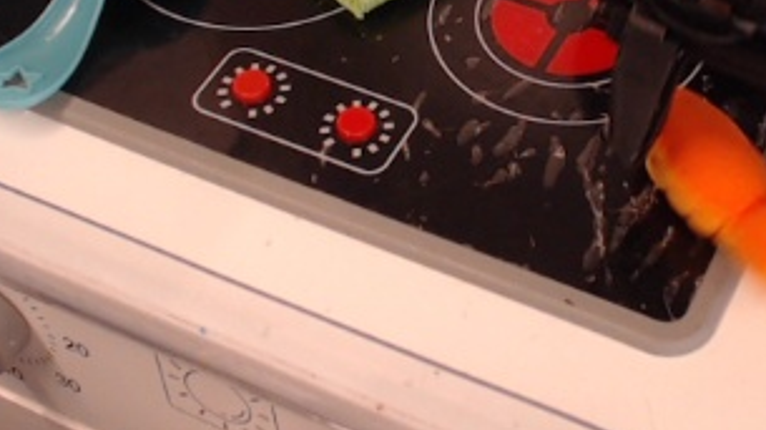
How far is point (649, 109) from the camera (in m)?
0.398
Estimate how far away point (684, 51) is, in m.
0.395
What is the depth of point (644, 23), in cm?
38.3
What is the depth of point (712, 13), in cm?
39.5
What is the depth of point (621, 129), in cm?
40.6
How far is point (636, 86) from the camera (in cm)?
39.5
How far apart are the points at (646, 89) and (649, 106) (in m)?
0.006
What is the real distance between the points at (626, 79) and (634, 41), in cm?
1.3
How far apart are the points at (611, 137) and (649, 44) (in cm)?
3.6
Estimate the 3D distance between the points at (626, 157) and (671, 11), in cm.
4.8
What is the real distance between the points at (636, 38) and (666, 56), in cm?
0.9
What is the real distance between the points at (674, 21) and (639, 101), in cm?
2.4
